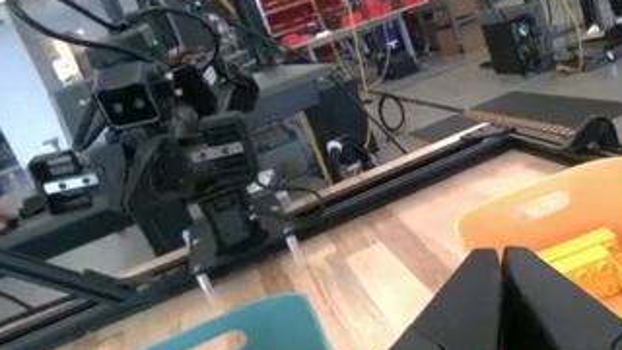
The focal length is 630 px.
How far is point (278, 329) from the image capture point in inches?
17.35

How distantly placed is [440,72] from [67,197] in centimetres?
484.7

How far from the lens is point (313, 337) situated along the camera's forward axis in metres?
0.417

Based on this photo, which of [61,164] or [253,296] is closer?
[61,164]

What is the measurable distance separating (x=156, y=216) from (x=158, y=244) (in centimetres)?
5.2

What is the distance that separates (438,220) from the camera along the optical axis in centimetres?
67.2

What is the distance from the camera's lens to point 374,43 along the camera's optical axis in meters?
5.093

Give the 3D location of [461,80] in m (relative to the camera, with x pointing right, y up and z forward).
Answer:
(1.222, 0.766, 4.978)

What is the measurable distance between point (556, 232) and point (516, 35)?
183.69 inches

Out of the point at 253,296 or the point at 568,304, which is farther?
the point at 253,296

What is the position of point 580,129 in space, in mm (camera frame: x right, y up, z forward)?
(299, 51, 661)

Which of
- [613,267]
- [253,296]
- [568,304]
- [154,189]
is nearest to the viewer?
[568,304]

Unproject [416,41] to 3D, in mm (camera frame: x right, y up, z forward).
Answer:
(886, 1108, 5168)

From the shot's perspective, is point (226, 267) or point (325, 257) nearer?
point (325, 257)

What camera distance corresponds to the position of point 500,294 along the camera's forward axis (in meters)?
0.083

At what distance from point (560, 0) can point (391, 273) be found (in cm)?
476.8

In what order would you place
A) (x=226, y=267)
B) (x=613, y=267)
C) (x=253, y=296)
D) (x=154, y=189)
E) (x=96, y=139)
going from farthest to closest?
(x=226, y=267) → (x=253, y=296) → (x=96, y=139) → (x=154, y=189) → (x=613, y=267)

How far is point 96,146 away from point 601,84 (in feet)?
12.709

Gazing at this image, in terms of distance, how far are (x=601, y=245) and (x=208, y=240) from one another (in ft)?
1.714

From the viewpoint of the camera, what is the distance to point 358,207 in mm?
780

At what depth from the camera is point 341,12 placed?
495.0cm

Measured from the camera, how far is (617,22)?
14.657 feet

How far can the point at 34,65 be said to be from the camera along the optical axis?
4.907 meters
